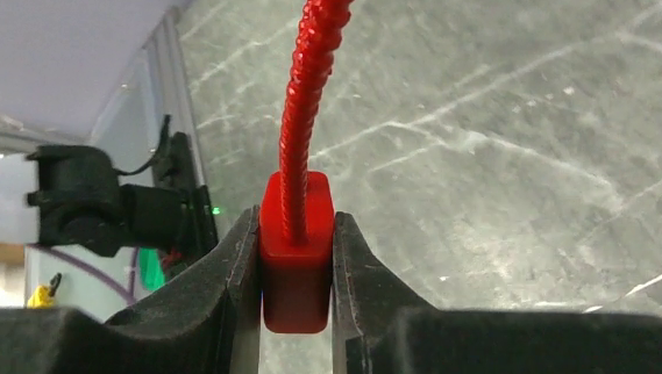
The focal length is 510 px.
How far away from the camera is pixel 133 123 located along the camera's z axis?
67.3 centimetres

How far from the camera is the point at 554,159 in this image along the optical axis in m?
0.270

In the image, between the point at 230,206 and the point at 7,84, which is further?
the point at 7,84

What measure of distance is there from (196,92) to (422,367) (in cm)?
57.1

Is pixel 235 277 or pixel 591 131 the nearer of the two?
pixel 235 277

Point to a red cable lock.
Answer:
(296,258)

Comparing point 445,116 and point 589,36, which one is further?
point 445,116

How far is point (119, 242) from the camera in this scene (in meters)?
0.459

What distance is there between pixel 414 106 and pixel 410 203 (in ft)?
0.219

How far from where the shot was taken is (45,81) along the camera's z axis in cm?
68.5

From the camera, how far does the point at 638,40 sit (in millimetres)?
248

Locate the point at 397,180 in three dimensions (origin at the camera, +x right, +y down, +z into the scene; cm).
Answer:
(4.4, -0.5, 34.2)

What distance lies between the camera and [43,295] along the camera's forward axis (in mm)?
759

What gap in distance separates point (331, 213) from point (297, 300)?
23 millimetres

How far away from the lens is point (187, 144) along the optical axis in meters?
0.553

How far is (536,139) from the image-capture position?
278mm

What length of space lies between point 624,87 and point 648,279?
9.3cm

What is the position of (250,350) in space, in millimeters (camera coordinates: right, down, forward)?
(-14, 29, 92)
